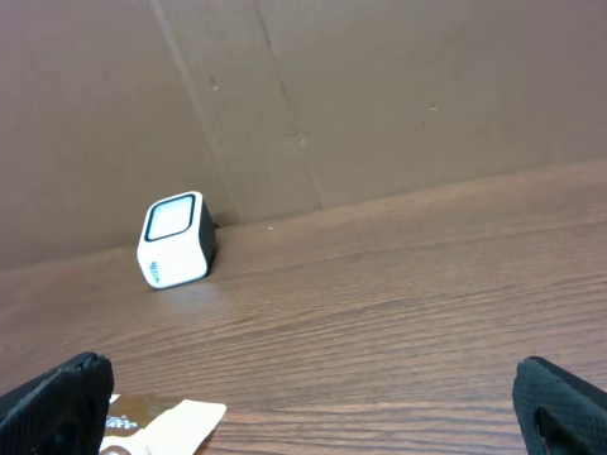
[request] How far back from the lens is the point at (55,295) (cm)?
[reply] The point at (55,295) sits about 68.2 cm away.
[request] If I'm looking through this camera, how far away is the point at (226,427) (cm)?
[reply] Somewhere near 32.8 cm.
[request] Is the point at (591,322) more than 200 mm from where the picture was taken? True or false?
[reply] true
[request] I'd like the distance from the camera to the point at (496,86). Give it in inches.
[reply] I'd say 20.7 in.
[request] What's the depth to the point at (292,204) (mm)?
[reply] 678 mm.
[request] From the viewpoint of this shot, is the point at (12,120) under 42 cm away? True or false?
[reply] false
